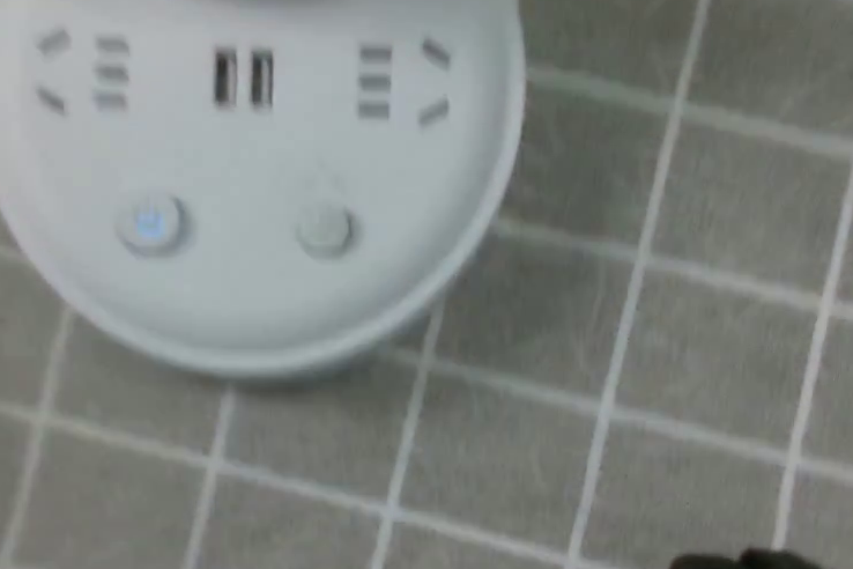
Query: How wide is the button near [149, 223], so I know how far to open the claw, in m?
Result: 0.015 m wide.
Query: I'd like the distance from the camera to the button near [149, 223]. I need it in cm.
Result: Its depth is about 24.8 cm.
